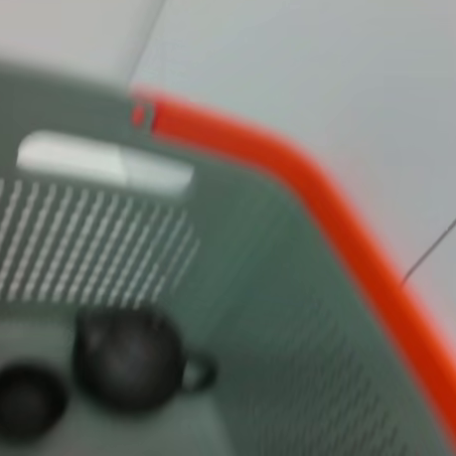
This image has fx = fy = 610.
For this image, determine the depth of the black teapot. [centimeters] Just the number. 41.2
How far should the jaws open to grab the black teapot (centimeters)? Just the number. 7.0
